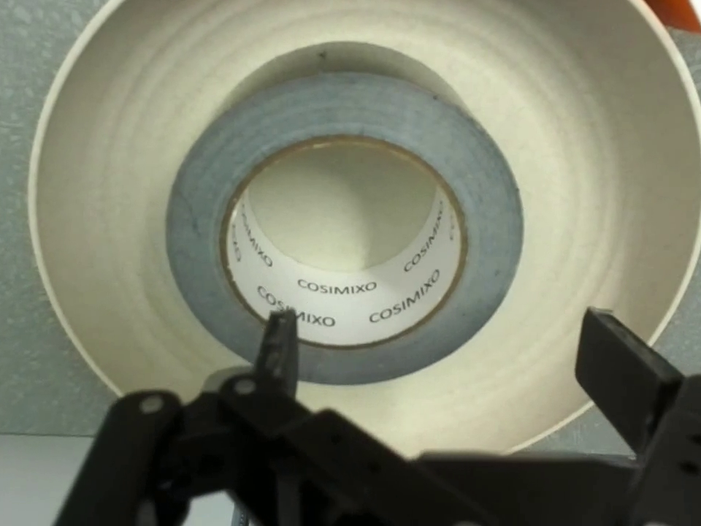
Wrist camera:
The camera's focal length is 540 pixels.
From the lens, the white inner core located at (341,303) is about 22.0 centimeters away.
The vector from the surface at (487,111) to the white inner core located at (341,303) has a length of 9.4 centimeters.
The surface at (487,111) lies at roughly 20.6 centimeters from the camera.
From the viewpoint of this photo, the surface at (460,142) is 15.2 centimeters away.
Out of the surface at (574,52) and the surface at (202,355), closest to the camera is the surface at (574,52).
